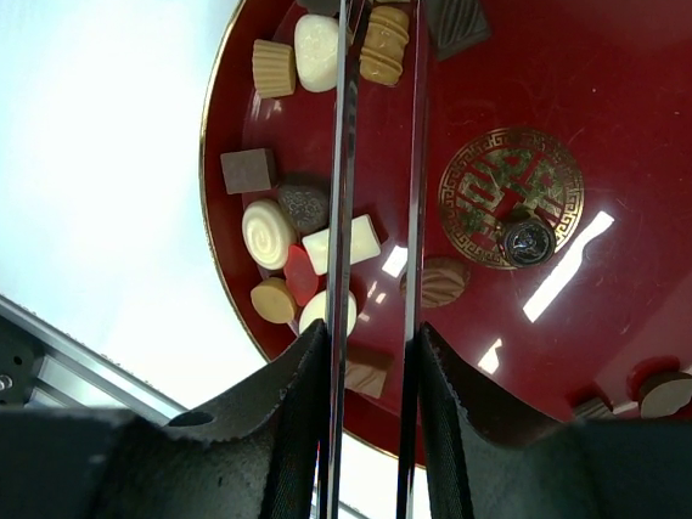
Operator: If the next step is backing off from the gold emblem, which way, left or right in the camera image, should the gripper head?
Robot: left
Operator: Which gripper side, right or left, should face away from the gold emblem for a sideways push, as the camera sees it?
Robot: left
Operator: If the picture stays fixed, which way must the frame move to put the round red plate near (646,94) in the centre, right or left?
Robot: right
